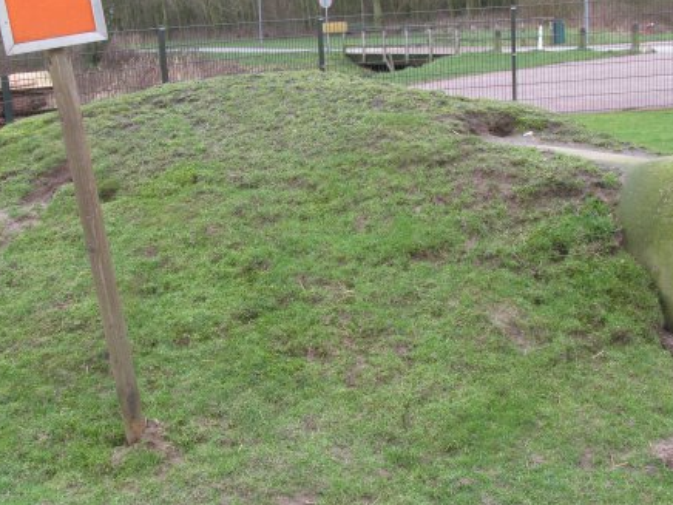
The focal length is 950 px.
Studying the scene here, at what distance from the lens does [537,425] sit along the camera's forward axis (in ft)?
12.1

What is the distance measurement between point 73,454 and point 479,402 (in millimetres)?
1598

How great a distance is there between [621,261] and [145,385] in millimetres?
2229

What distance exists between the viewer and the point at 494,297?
435cm

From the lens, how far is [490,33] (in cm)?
1949

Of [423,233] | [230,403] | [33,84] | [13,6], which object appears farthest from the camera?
[33,84]

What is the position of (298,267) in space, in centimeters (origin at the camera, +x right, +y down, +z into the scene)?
(-19, 7, 463)

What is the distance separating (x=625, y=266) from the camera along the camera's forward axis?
4446mm

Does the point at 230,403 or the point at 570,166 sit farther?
the point at 570,166

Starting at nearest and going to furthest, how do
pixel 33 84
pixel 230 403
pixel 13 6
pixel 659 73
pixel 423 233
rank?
pixel 13 6 < pixel 230 403 < pixel 423 233 < pixel 33 84 < pixel 659 73

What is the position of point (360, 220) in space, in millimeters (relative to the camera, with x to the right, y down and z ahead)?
(122, -168, 4944)

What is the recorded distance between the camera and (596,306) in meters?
4.31

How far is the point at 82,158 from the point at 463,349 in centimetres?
176

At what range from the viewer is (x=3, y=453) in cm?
375

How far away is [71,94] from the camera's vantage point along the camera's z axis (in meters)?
3.41

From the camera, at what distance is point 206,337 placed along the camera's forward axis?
4273 mm

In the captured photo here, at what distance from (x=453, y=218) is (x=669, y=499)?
6.22 ft

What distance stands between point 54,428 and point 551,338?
212cm

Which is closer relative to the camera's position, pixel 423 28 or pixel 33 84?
pixel 33 84

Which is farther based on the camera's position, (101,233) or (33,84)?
(33,84)

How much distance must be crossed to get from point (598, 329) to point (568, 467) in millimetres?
915

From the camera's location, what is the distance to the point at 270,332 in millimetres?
4256

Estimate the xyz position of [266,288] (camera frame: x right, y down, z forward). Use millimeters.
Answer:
(-335, 168, 4516)
